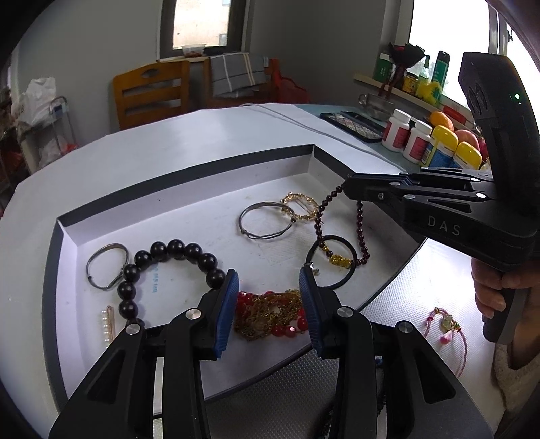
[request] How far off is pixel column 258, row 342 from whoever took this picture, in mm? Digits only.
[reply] 116
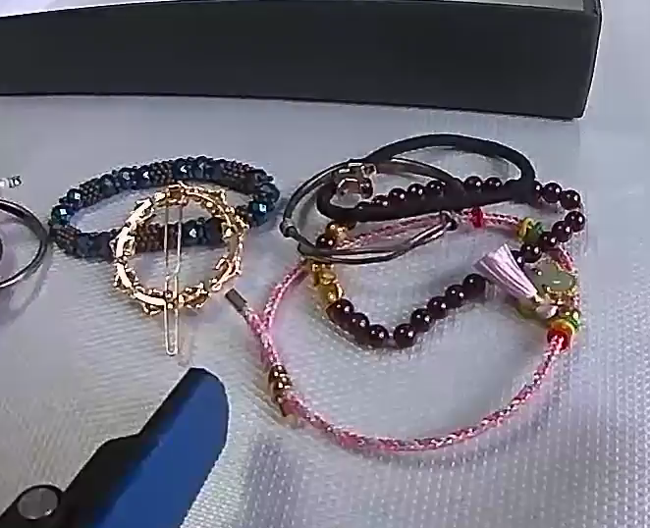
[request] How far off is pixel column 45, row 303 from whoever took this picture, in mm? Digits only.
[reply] 171
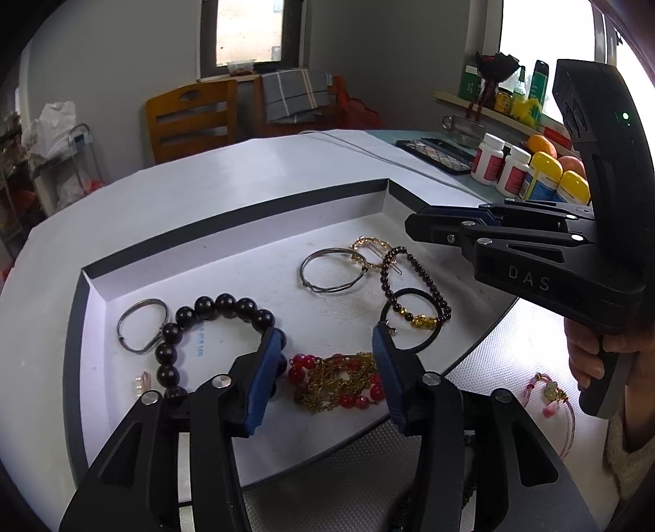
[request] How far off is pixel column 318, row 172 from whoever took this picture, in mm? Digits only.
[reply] 337
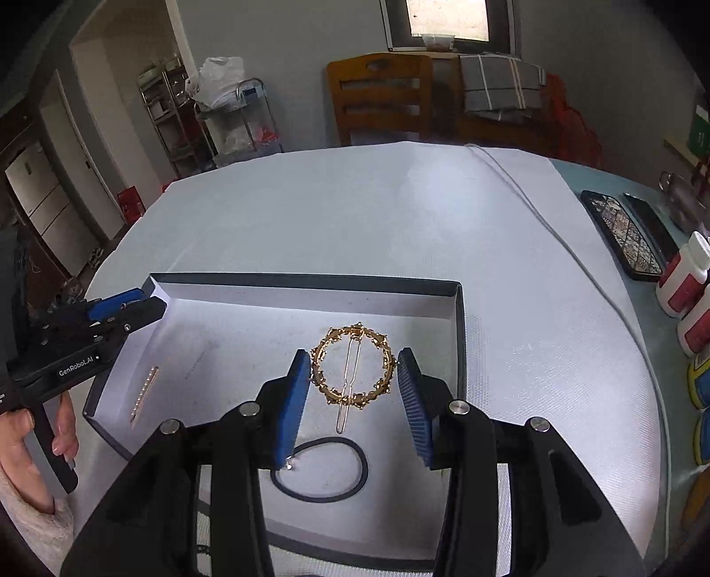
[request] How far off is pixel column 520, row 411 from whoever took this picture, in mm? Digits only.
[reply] 143
